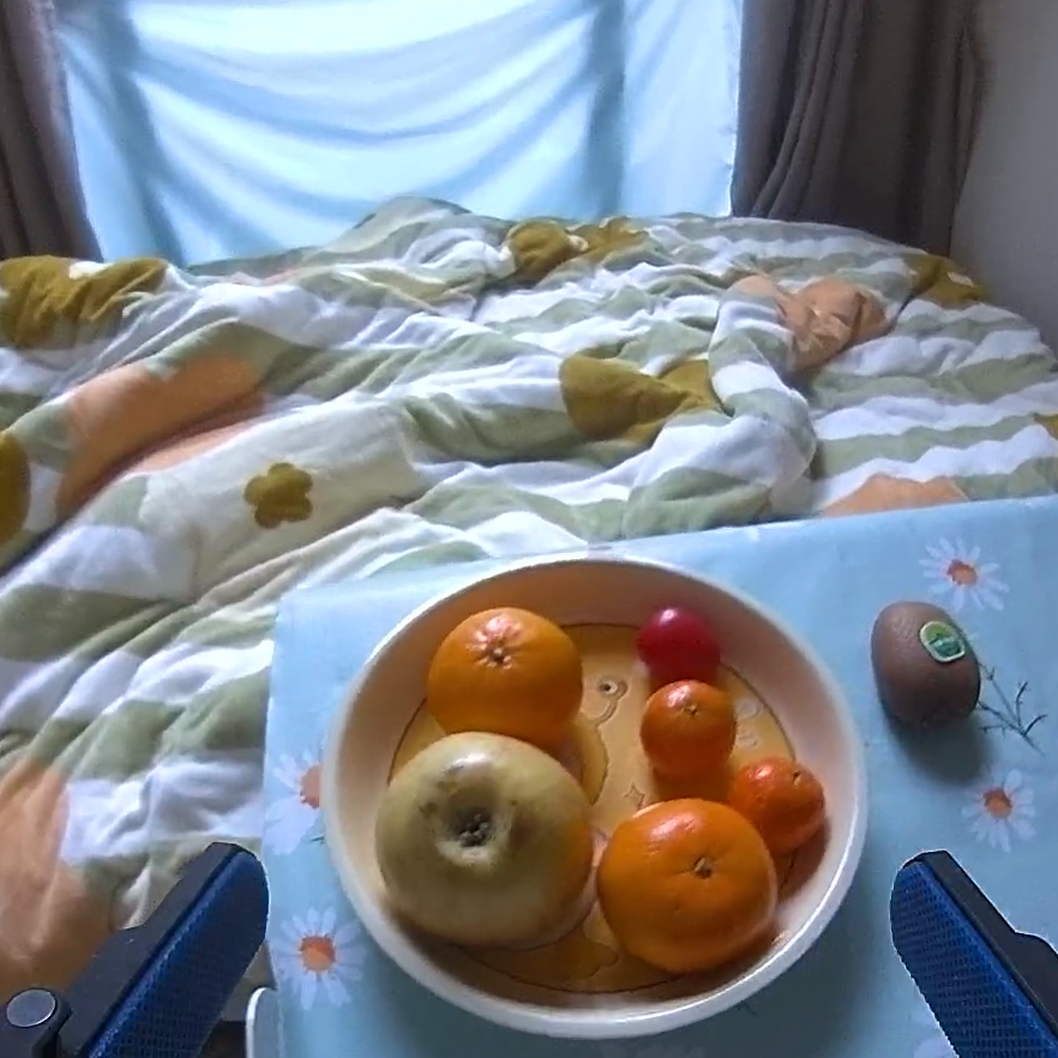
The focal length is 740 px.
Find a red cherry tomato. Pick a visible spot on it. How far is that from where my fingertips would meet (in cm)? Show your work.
Where the fingertips would meet: pixel (581, 833), depth ≈ 13.1 cm
Red cherry tomato: pixel (675, 642), depth ≈ 30.1 cm
Forward = object depth − fingertip depth = 30.1 − 13.1 = 17.0 cm
Right of the fingertips ≈ 3.8 cm
Down from the fingertips ≈ -3.4 cm
Straight-line distance = √(forward² + right² + down²) = √(17.0² + 3.8² + (-3.4)²) = 17.7 cm
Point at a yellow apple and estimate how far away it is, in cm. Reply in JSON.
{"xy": [481, 837], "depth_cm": 21.4}
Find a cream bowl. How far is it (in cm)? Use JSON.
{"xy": [835, 801], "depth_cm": 25.9}
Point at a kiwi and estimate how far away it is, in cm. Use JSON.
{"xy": [925, 663], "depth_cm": 28.9}
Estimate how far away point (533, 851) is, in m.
0.212
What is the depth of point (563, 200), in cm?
131.6
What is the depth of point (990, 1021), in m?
0.074
